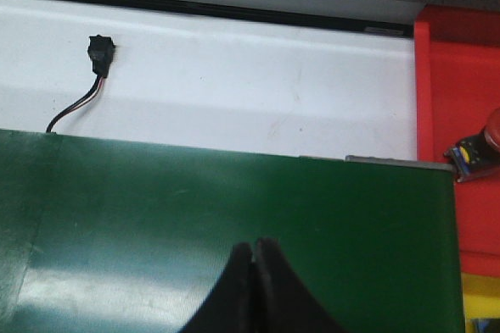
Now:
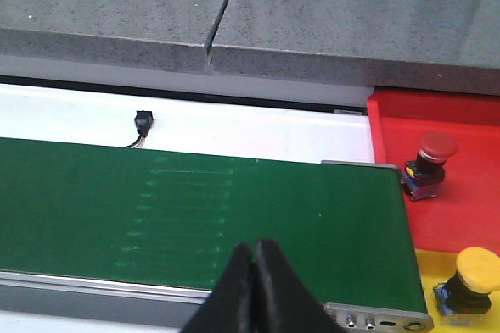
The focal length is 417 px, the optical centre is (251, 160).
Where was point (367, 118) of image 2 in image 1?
[410, 43]
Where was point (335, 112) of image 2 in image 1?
[366, 31]
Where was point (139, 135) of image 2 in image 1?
[97, 76]
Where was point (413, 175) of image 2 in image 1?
[469, 161]
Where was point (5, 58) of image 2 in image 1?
out of view
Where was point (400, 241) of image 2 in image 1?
[448, 294]
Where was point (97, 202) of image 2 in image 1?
[34, 234]
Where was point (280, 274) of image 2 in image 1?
on the gripper
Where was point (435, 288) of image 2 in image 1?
[476, 320]
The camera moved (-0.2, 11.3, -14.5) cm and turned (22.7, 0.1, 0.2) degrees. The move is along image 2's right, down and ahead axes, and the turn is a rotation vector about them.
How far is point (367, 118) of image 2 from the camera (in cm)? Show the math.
Match in image 1: (410, 43)
Lens distortion: small
Corrected for the turn = (410, 43) rotated by (-22.7, -0.1, -0.2) degrees = (404, 211)
Parallax in y = 211 - 118 = 93 px
Pixels from centre = 211 - 160 = 51 px
Depth = (focal length * move down - pixels from centre * move ahead) / parallax = (417 * 11.3 - 51 * (-14.5)) / 93 = (4712.1 - (-739.5)) / 93 = 5451.6 / 93 = 58.6 cm
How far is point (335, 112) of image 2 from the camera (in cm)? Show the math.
Match in image 1: (366, 31)
Lens distortion: small
Corrected for the turn = (366, 31) rotated by (-22.7, -0.1, -0.2) degrees = (360, 200)
Parallax in y = 200 - 112 = 88 px
Pixels from centre = 200 - 160 = 40 px
Depth = (focal length * move down - pixels from centre * move ahead) / parallax = (417 * 11.3 - 40 * (-14.5)) / 88 = (4712.1 - (-580)) / 88 = 5292.1 / 88 = 60.1 cm
